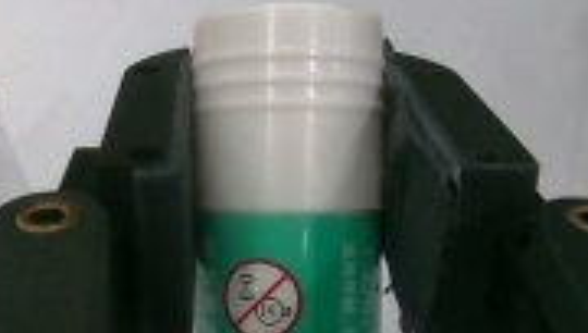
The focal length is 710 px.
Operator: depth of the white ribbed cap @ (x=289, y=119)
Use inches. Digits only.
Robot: 3.7
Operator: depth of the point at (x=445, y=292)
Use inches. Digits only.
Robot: 3.3
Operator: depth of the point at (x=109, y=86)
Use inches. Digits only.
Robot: 11.8
